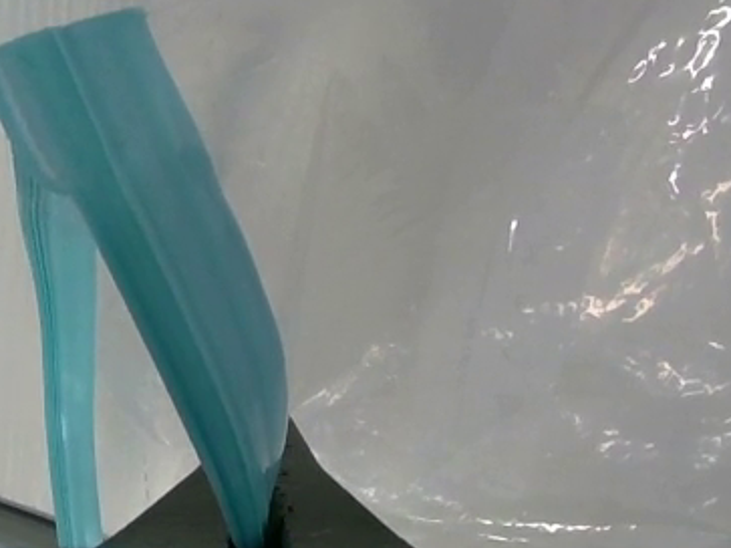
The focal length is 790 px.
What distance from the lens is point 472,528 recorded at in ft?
0.97

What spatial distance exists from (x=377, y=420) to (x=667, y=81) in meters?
0.14

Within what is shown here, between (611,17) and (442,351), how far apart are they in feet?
0.38

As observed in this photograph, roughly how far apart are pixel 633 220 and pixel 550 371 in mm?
55

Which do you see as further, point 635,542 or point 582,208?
point 635,542

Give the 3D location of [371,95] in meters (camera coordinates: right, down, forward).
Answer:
(0.000, -0.055, 0.245)

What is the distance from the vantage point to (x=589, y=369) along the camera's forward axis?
0.27 metres

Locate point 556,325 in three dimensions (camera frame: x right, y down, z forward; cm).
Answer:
(6.1, 1.6, 26.7)

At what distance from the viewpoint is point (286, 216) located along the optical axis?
0.833ft

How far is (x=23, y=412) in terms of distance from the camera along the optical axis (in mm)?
296

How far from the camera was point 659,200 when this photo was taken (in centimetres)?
25.3

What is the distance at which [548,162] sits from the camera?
24.9 centimetres

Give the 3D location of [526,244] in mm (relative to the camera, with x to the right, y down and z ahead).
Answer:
(50, -10, 260)

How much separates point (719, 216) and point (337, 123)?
120 millimetres

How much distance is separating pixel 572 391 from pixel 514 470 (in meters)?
0.04

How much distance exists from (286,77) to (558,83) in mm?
80

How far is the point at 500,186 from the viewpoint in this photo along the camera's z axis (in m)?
0.25

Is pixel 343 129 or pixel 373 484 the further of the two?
pixel 373 484

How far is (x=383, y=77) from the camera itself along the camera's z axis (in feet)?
0.80

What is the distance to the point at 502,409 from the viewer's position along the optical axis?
0.912 feet

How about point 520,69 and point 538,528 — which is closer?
point 520,69
